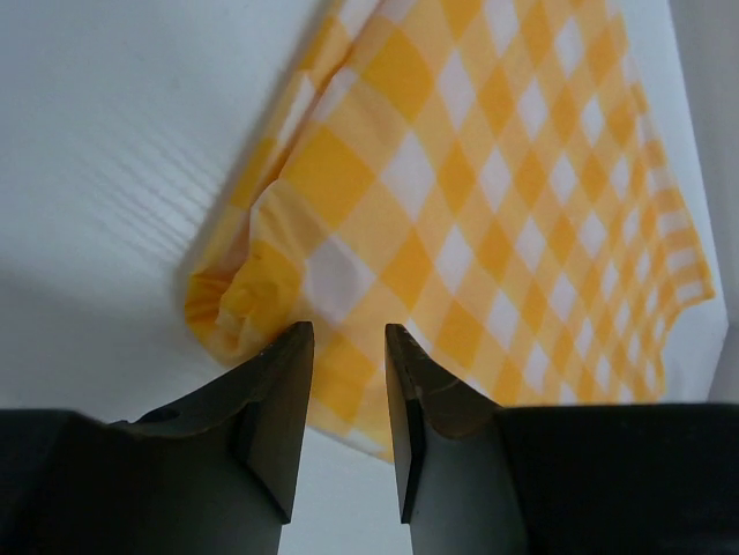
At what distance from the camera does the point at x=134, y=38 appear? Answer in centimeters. 12.3 centimeters
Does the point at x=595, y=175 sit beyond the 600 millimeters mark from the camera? No
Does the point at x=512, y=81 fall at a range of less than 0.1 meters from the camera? No
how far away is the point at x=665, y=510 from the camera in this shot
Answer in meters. 0.030 meters
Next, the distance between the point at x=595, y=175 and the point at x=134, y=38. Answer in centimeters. 26.6 centimeters
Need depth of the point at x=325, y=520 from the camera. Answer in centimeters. 19.4 centimeters
